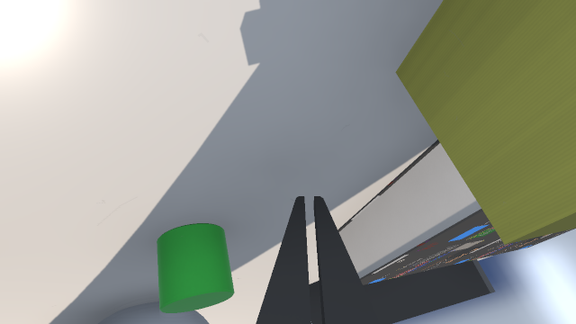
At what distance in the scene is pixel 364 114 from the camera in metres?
0.11

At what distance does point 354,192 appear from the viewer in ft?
0.55

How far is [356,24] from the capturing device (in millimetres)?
77

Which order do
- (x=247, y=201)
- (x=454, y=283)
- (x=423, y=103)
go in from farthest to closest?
(x=454, y=283)
(x=247, y=201)
(x=423, y=103)

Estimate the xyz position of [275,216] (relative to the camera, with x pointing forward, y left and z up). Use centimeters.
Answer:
(16.7, 0.6, -2.9)

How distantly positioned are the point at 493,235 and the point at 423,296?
14.3 cm

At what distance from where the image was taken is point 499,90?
6.6cm

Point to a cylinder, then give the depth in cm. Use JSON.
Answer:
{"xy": [193, 268], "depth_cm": 13.6}

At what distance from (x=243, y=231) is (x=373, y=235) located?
7.6 cm

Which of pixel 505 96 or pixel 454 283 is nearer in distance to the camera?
pixel 505 96

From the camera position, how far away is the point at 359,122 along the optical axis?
4.46 inches

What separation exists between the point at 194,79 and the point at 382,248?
0.14 meters

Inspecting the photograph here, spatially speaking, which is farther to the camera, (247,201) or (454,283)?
(454,283)

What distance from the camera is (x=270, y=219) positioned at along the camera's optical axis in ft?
0.55

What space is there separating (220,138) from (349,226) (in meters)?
0.13

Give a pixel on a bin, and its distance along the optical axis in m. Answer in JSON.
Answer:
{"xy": [418, 292], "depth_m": 0.299}

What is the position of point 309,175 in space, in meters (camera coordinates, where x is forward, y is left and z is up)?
(0.137, -0.009, -0.006)

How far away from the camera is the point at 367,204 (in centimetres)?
18.5

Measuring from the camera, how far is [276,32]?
0.241 ft

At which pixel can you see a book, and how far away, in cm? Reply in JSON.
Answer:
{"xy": [423, 223], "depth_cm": 15.1}
